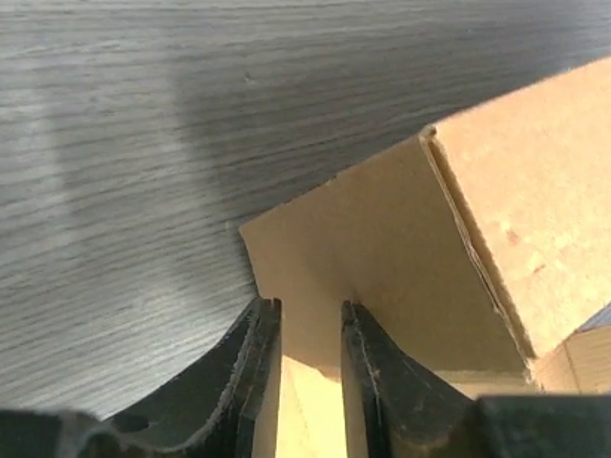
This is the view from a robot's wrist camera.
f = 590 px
What's the distance from my viewpoint to the spot at pixel column 64, row 366?
=> 15.9 centimetres
What's the distance from my viewpoint to the spot at pixel column 451, row 390?
=> 8.5 centimetres
What's the distance from my viewpoint to the spot at pixel column 418, row 348?
=> 12.7 centimetres
What's the distance from my viewpoint to the spot at pixel column 95, row 445?
=> 3.6 centimetres
What's the distance from my viewpoint to the spot at pixel column 254, row 329?
=> 11.7 centimetres
What's the distance from my viewpoint to the spot at pixel column 198, row 411?
=> 7.7 centimetres
How far is the spot at pixel column 263, row 17 from me, looking through this camera?
=> 18.8 centimetres
